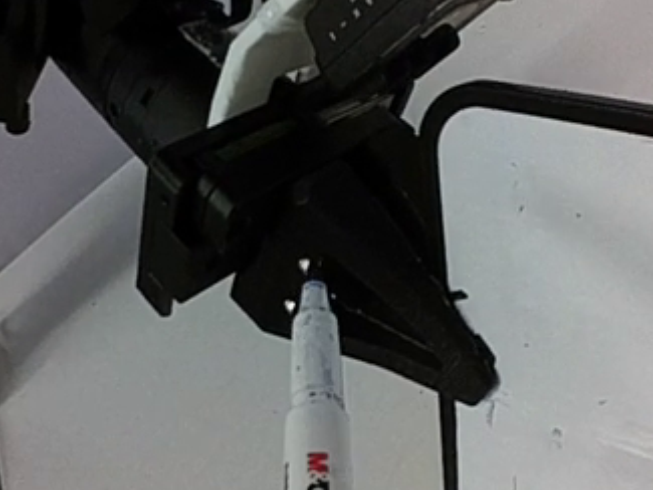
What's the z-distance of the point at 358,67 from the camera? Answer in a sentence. In this image, the depth of the point at 358,67 is roughly 16.3 centimeters.
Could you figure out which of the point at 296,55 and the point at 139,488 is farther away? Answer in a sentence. As for the point at 296,55 and the point at 139,488, the farther away is the point at 139,488.
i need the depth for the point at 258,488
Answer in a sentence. The distance from the camera to the point at 258,488 comes out to 36.3 centimeters.
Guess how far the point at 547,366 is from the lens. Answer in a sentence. The estimated depth of the point at 547,366 from the camera is 17.3 centimeters.
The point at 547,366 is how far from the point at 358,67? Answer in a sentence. The estimated distance from the point at 547,366 to the point at 358,67 is 9.0 centimeters.
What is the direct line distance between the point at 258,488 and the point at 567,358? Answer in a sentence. From the point at 258,488 to the point at 567,358 it is 24.3 centimeters.
